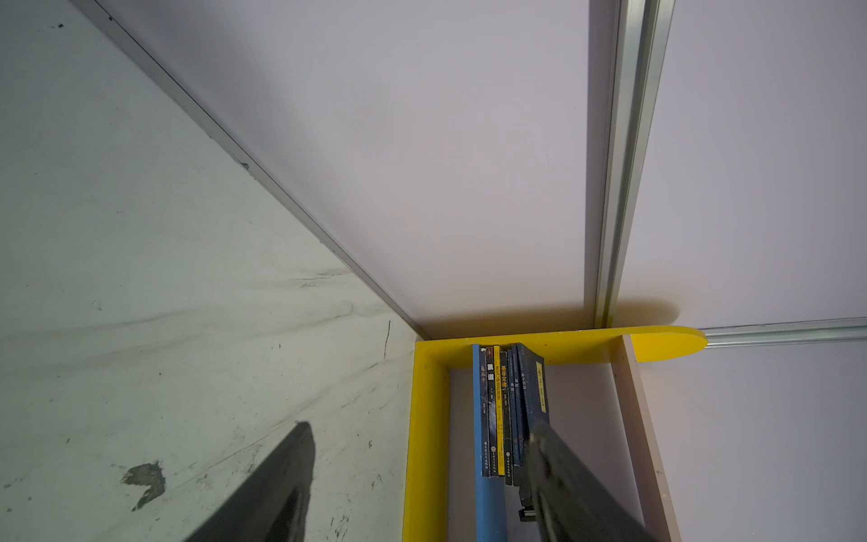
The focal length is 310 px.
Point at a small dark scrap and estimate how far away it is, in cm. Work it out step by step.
Location: (146, 475)
Edges: (137, 465), (151, 500)
Span in the image = √((151 - 137)² + (500 - 465)²) = 38 px
Actual span ≈ 2.7 cm
Depth = focal length · actual span / span in the image = 310 · 2.7 / 38 = 22.0 cm
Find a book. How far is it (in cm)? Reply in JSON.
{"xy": [504, 362], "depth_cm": 60.3}
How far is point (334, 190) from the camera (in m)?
0.413
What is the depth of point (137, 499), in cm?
22.0
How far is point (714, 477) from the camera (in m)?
0.564
